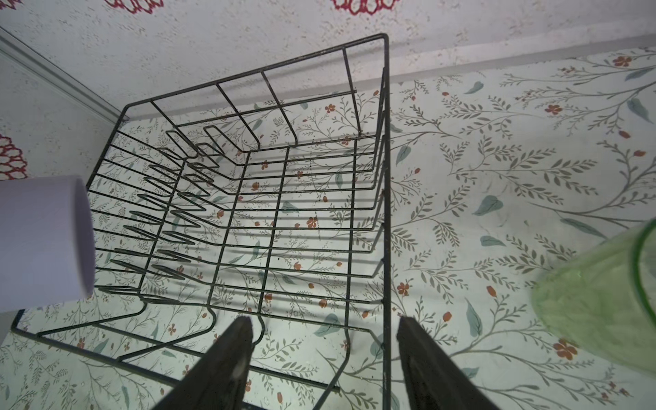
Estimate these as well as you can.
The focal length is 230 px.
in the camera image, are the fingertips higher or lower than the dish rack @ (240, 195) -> Lower.
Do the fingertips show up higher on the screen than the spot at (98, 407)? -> Yes.
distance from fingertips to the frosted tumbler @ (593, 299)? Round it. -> Around 16 centimetres.
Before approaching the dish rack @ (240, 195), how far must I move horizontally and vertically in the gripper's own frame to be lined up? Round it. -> Left 14 centimetres and down 8 centimetres.
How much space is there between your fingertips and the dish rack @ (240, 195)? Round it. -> Around 34 centimetres.
